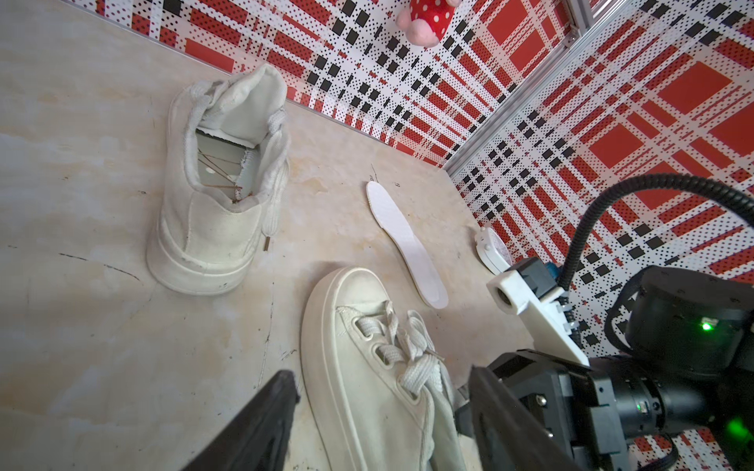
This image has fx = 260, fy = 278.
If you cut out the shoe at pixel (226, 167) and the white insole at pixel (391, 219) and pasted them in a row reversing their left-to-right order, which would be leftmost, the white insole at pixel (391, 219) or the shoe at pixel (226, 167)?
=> the white insole
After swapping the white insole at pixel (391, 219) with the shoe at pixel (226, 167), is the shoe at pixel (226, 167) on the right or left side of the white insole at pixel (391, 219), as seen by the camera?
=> right
